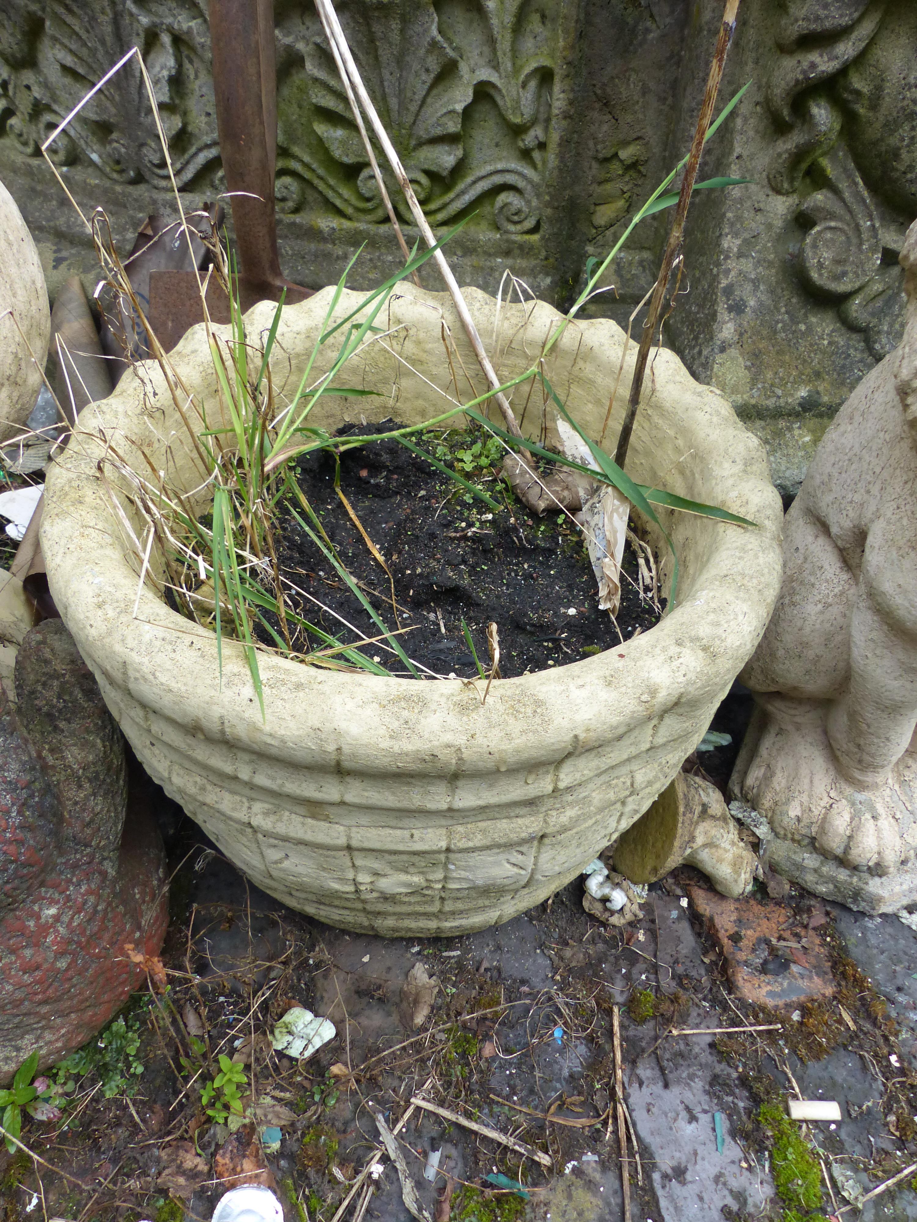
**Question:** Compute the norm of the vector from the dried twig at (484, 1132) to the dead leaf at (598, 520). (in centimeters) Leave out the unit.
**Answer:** 42.5

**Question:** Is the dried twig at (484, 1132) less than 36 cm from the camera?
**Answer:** no

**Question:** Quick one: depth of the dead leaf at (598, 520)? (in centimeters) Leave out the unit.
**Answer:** 69.2

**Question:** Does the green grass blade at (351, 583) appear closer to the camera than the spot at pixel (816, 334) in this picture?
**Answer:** yes

